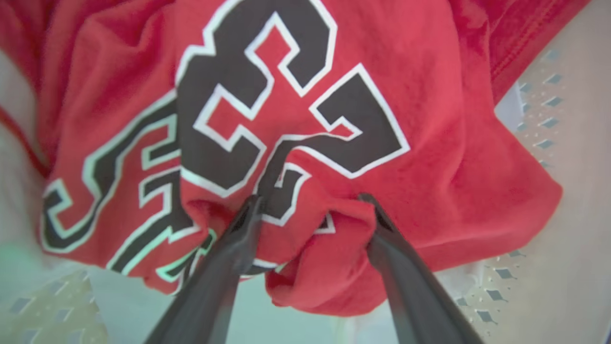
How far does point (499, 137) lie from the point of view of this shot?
Approx. 112mm.
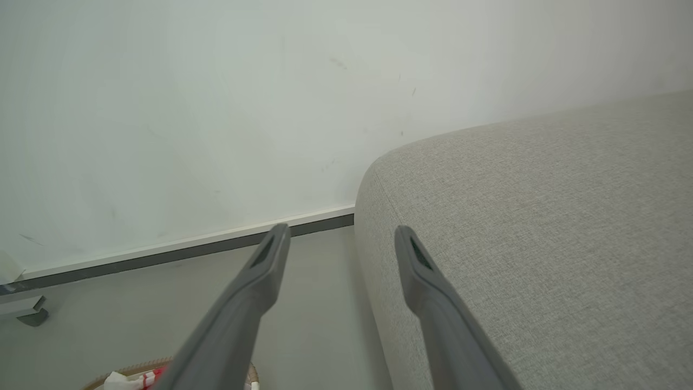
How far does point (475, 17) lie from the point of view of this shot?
Approx. 516mm.
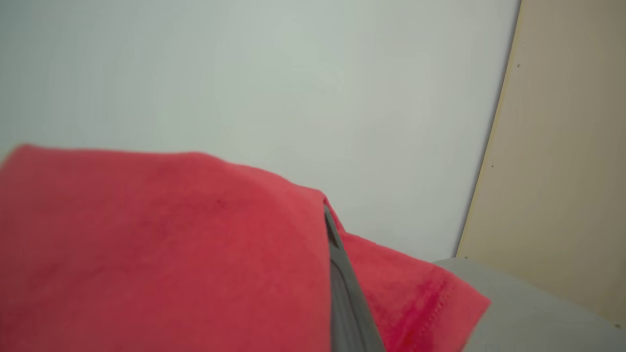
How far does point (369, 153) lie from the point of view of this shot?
Approx. 790mm.
